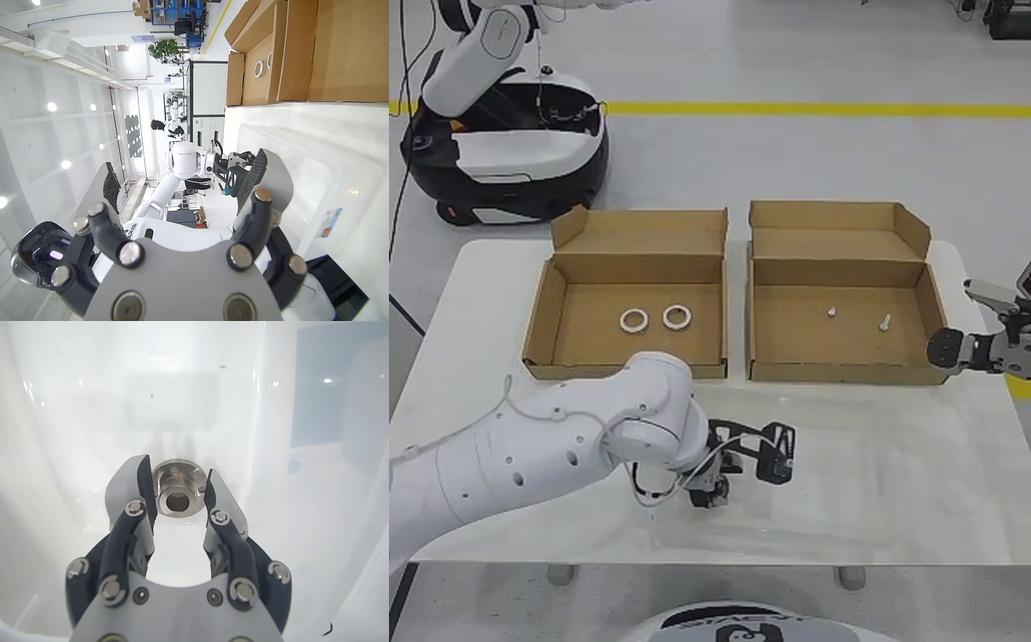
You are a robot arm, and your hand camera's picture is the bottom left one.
Query: Looking at this photo, what's the depth of pixel (94, 445)?
(A) 6.3 cm (B) 13.6 cm
Result: B
Query: What is the distance between the camera and the metal flange at (177, 498)?
(A) 21.7 cm (B) 13.7 cm (C) 8.6 cm
Result: B
Query: Determine whether pixel (112, 370) is positioned farther from the camera than pixel (355, 395).
(A) Yes (B) No
Result: B
Query: Tell me how far into the scene pixel (27, 550) sits, measured from the camera.
(A) 18.1 cm (B) 39.6 cm (C) 189.3 cm (D) 86.6 cm
Result: A
